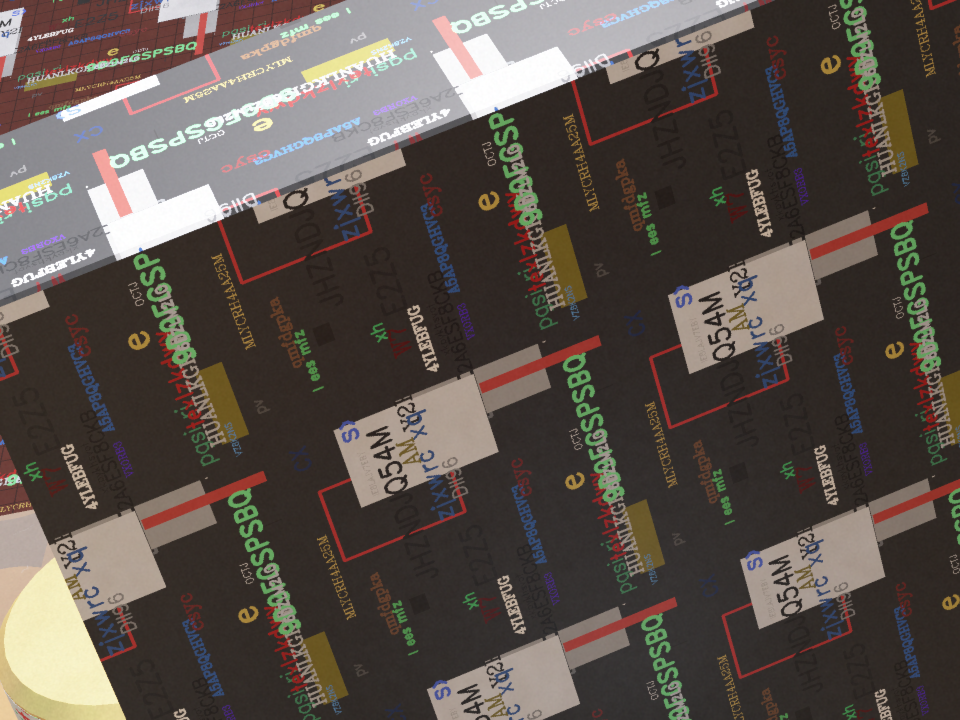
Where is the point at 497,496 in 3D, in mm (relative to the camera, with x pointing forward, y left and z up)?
(589, -3, -24)

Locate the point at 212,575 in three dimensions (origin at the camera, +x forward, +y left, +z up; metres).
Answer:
(0.579, 0.047, -0.038)

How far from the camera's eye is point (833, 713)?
25.28 inches

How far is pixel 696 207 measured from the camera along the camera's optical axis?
569 millimetres

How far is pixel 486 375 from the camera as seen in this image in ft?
1.88

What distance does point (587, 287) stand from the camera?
1.872 ft

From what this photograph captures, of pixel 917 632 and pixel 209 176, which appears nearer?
pixel 209 176

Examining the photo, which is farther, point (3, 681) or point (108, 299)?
point (3, 681)

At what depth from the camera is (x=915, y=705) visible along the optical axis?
25.50 inches

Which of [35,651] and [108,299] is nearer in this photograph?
[108,299]

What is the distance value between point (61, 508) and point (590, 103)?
11.3 cm

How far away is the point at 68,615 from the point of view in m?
0.90

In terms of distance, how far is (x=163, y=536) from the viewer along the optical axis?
1.875ft

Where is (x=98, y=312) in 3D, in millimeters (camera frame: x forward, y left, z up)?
(543, 63, 8)

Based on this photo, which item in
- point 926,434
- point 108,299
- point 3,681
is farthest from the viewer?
point 3,681

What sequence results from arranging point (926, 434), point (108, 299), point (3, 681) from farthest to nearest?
point (3, 681) > point (926, 434) > point (108, 299)

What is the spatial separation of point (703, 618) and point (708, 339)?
0.06 metres

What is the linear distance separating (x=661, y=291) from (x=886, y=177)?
0.146ft

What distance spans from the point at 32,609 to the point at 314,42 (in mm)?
368

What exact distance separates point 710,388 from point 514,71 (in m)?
0.07

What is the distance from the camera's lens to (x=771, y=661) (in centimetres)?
63.0

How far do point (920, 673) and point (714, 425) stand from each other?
82mm

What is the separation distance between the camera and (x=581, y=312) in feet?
1.88
